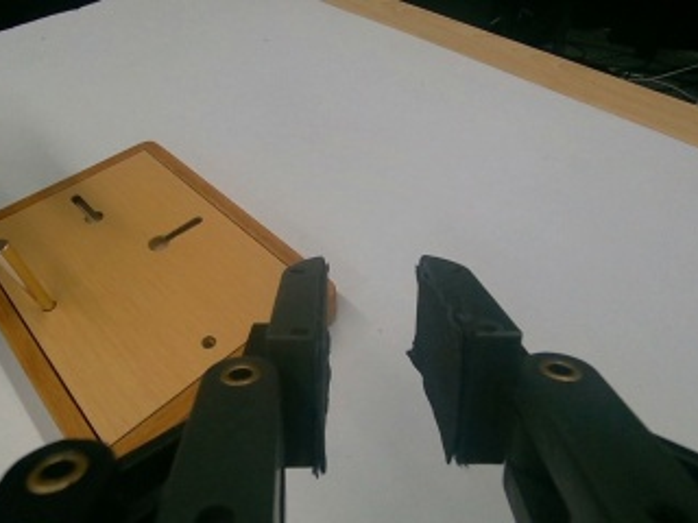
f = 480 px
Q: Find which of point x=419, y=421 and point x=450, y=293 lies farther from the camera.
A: point x=419, y=421
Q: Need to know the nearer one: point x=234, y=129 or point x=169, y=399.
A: point x=169, y=399
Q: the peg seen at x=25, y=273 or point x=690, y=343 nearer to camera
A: peg seen at x=25, y=273
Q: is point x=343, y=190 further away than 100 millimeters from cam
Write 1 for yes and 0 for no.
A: 1
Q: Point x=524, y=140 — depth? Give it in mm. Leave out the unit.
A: 324
